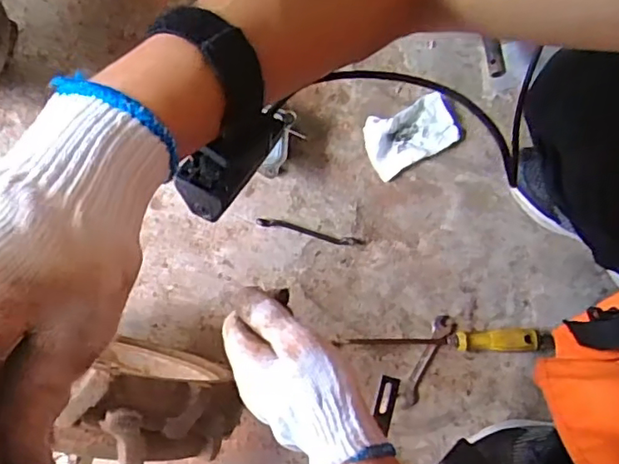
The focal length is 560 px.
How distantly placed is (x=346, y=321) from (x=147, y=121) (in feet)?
2.071

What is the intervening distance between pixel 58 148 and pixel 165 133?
4.2 centimetres

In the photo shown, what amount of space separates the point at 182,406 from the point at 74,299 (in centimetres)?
34.8

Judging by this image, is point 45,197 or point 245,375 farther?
point 245,375

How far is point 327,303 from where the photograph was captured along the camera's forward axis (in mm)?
831

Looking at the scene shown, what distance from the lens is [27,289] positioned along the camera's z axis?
7.58 inches

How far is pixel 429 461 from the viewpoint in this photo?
0.775 m

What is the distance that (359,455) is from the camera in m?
0.376

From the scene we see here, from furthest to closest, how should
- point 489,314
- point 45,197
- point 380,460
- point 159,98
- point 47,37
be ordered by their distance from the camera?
point 47,37
point 489,314
point 380,460
point 159,98
point 45,197

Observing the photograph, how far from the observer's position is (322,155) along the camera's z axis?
2.918 ft

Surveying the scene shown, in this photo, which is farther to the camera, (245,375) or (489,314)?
(489,314)

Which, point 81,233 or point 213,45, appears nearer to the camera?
point 81,233

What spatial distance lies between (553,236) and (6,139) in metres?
0.891

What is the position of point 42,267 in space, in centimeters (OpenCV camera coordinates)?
(-9.3, 1.2, 19.6)

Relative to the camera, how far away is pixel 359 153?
0.896 metres

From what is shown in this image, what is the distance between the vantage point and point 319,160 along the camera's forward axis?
0.888 meters

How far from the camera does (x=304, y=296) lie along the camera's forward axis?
2.732 feet

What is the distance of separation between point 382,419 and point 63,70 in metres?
0.787

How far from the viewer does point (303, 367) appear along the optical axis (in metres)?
0.402

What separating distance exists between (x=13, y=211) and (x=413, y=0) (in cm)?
23.8

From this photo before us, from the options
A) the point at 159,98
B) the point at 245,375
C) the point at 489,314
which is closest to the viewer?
the point at 159,98

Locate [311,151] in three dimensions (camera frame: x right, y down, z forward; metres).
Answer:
(0.003, -0.127, 0.888)

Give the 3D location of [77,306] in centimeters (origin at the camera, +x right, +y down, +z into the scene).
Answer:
(-8.6, 2.8, 20.8)
